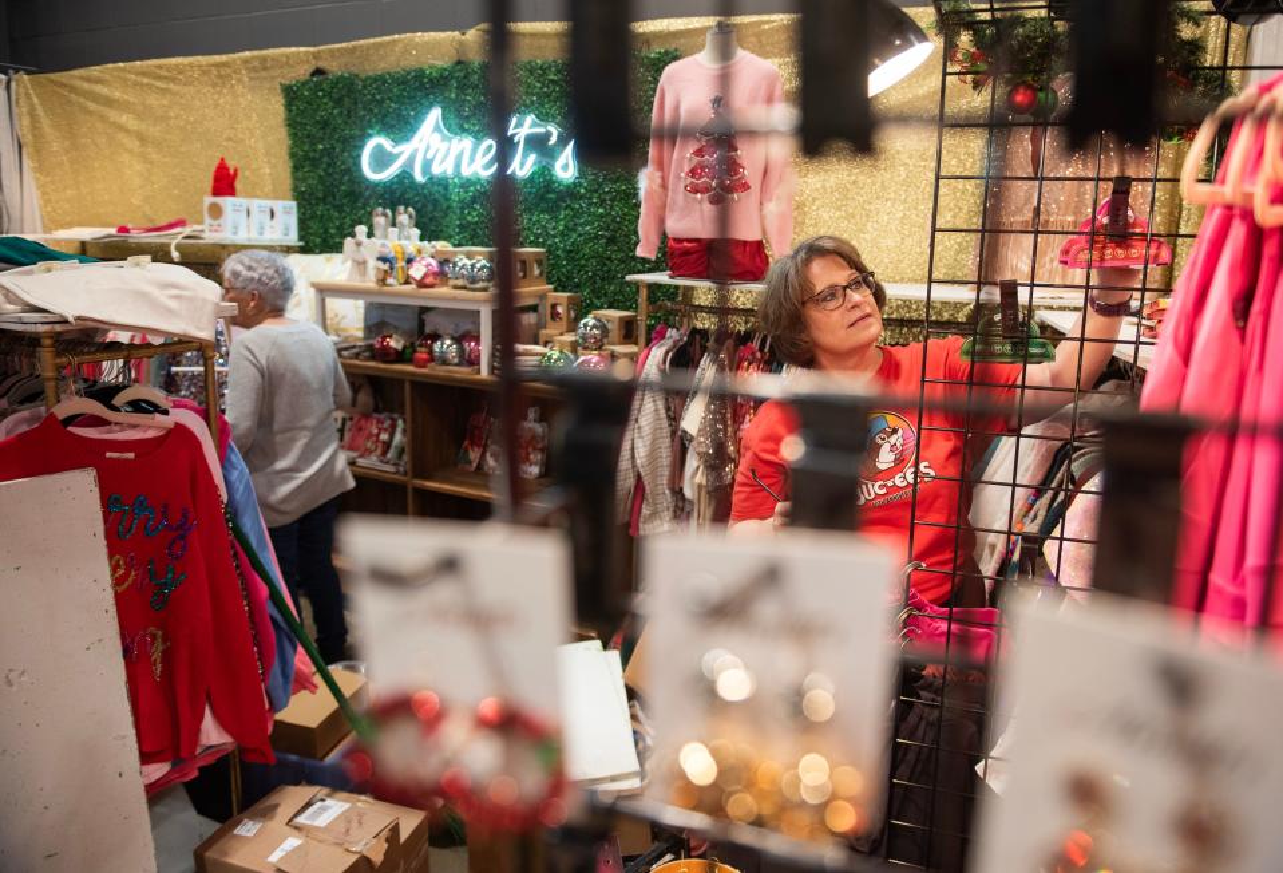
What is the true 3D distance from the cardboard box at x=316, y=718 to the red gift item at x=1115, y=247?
Around 234 cm.
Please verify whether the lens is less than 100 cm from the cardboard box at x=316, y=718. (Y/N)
N.
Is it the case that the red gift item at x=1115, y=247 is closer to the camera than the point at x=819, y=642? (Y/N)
N.
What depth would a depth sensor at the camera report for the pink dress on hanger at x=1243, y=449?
Around 143 cm.
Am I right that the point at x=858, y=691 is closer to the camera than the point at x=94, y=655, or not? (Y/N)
Y.
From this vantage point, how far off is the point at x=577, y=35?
Around 127 cm.
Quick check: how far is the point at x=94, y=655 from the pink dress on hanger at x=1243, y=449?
Around 201 cm.
